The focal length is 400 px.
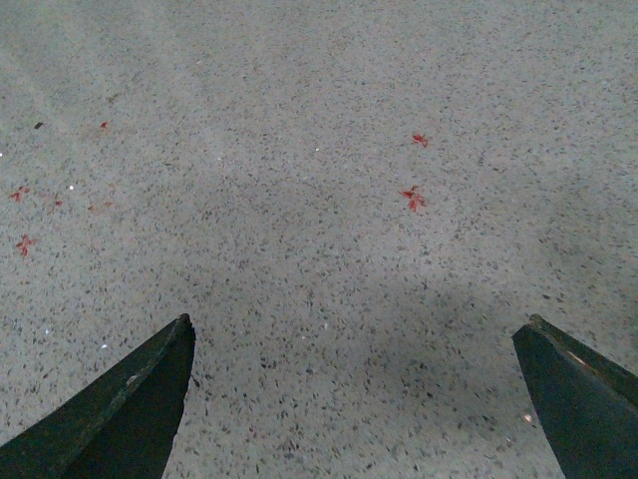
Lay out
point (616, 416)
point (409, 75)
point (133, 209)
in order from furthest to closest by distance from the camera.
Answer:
point (409, 75) → point (133, 209) → point (616, 416)

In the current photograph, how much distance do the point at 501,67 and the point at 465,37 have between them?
45 mm

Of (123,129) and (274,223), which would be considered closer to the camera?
(274,223)

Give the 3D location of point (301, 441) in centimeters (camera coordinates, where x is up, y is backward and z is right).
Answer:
(-8.6, -17.3, -0.7)

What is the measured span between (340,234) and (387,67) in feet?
0.500

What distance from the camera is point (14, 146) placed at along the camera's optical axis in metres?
0.319

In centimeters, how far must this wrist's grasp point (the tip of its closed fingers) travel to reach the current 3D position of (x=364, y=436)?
9.2

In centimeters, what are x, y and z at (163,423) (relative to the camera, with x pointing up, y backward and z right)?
(-3.8, -8.4, -3.3)

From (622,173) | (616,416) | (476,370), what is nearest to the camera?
(616,416)

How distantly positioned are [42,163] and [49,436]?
30.8cm

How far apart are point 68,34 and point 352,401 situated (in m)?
0.456

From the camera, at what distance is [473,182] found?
0.231 metres

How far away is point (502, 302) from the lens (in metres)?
0.192

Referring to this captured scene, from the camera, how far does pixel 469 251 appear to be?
208 mm

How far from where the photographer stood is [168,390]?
85 mm

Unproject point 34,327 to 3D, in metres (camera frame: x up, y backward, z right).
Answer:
(-0.047, -0.225, -0.162)

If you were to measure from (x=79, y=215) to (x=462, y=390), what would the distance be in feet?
0.841

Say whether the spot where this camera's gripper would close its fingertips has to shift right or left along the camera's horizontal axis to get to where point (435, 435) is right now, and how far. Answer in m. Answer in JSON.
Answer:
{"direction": "right", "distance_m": 0.040}

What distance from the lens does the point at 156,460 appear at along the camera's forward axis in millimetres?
82

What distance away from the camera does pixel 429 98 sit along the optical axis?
27.5 cm

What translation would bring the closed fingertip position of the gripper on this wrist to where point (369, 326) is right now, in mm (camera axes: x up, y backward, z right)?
(-18, -94, 16)

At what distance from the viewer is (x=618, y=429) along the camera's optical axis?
7.1 cm

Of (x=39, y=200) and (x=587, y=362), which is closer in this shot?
(x=587, y=362)

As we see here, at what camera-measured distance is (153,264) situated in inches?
9.25

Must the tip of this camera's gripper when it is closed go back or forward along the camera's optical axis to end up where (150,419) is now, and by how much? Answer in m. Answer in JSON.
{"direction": "back", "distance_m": 0.024}

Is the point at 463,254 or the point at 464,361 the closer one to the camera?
the point at 464,361
